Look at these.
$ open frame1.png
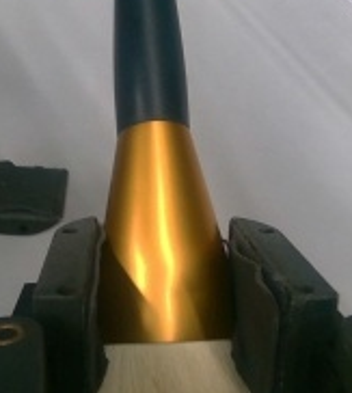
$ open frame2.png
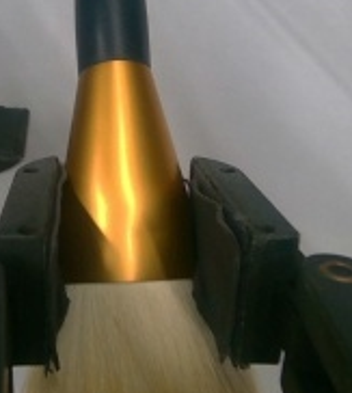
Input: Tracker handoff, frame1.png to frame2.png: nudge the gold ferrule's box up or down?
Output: Up
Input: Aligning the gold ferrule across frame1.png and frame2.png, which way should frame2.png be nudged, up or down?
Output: Down
